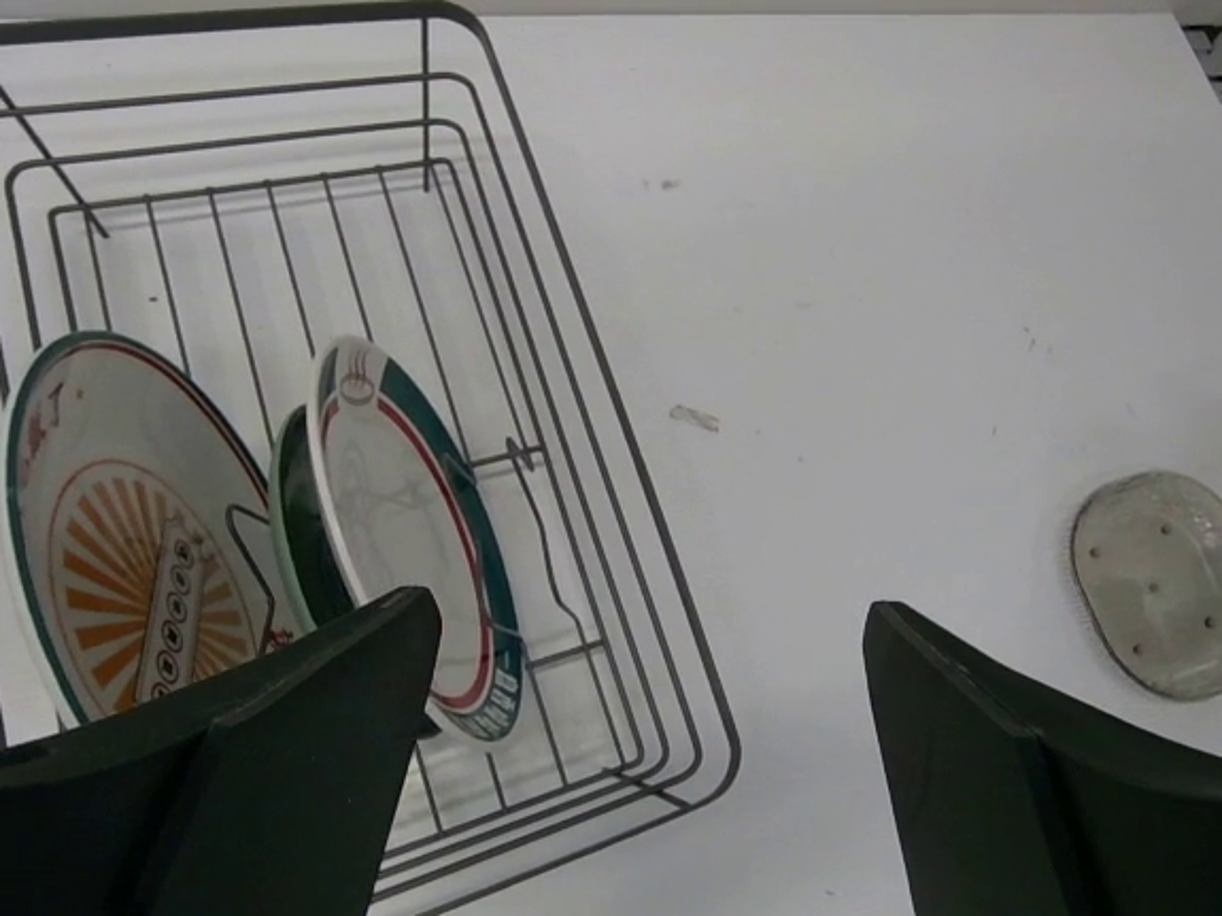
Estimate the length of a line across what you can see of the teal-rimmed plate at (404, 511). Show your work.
Real span ≈ 17.0 cm
Edges: (338, 340), (488, 742)
Apparent span = √((488 − 338)² + (742 − 340)²) = 429 px
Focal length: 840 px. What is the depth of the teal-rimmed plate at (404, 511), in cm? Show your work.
Depth = focal length × real span / apparent span = 840 × 17.0 / 429 = 33.3 cm
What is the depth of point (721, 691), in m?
0.451
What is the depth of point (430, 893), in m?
0.389
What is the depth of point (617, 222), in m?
0.528
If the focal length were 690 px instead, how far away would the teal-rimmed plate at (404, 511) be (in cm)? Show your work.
Depth = focal length × real span / apparent span = 690 × 17.0 / 429 = 27.3 cm
